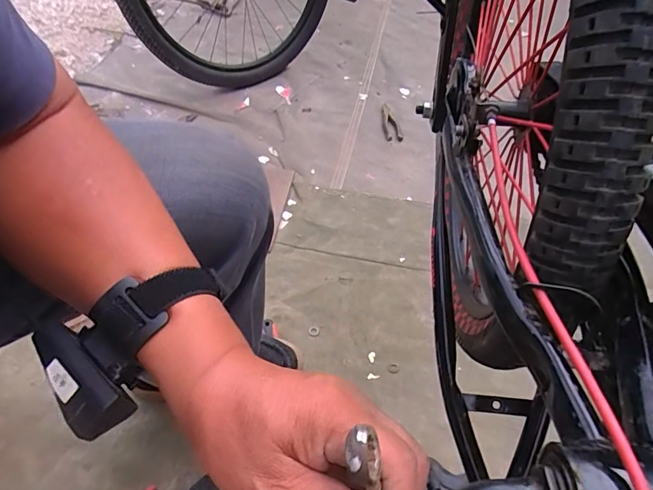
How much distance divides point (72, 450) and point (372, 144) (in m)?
0.92

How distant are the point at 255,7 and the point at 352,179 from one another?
660 millimetres

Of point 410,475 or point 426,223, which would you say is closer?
point 410,475

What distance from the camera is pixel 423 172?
1082 millimetres

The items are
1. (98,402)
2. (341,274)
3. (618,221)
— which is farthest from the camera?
(341,274)

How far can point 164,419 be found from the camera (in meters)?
0.69

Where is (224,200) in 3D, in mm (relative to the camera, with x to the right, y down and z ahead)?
(-80, -35, 349)

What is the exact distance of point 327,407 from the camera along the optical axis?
0.21 metres

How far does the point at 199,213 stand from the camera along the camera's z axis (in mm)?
341

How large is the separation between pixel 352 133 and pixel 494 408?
0.94 metres

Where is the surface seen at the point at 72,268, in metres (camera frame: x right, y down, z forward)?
(-0.143, 0.013, 0.257)

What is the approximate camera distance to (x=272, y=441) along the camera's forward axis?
0.675 ft

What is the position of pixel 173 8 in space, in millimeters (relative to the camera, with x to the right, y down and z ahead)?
(-554, -861, 1633)

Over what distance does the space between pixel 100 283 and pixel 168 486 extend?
0.51 m

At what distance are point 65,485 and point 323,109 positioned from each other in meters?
1.02

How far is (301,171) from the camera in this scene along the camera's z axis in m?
1.09

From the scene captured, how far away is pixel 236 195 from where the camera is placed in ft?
1.17

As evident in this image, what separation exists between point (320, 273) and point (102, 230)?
2.115ft

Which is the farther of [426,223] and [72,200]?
[426,223]

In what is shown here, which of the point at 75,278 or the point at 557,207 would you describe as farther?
the point at 75,278

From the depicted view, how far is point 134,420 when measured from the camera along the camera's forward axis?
0.69m

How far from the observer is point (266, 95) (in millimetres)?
1323

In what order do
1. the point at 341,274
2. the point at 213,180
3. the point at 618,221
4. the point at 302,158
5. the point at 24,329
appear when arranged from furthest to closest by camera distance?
the point at 302,158
the point at 341,274
the point at 24,329
the point at 213,180
the point at 618,221
